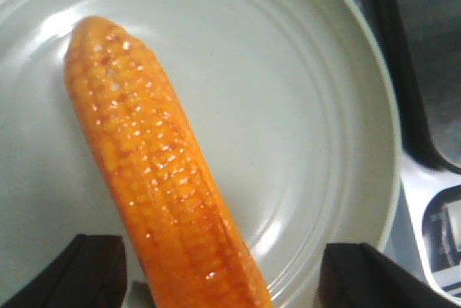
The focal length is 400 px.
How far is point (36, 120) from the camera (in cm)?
16.1
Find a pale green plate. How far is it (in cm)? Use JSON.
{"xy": [309, 118], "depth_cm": 18.2}
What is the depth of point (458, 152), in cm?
16.2
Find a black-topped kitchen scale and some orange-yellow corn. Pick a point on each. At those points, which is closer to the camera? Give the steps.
Black-topped kitchen scale: at (448, 127), depth ≈ 16.2 cm
Orange-yellow corn: at (166, 192), depth ≈ 13.3 cm
Compare the depths: 13.3 < 16.2
Closer: orange-yellow corn
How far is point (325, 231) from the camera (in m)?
0.17
